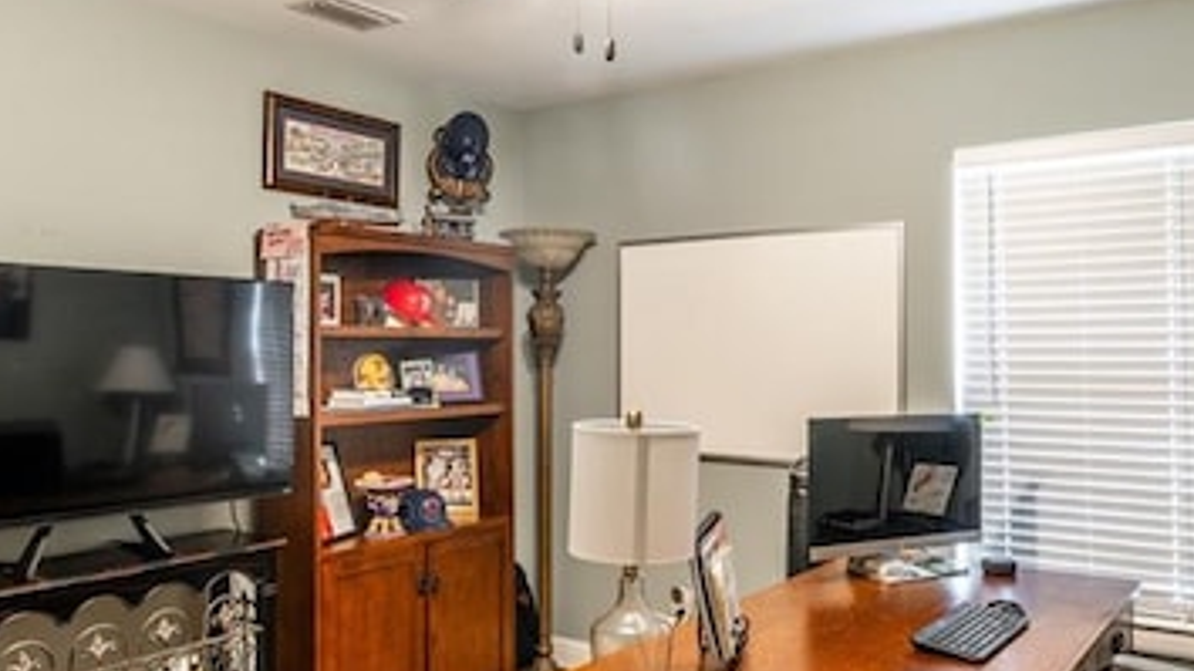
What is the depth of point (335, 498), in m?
3.483
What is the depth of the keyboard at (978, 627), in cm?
225.5
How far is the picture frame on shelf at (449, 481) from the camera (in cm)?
404.3
